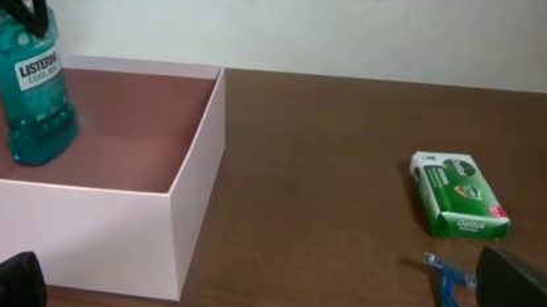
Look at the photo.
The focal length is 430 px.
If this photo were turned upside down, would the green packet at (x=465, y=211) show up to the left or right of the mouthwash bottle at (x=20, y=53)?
Left
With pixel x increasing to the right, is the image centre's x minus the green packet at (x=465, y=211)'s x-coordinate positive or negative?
Negative
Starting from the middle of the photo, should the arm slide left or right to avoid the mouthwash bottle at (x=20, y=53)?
Right
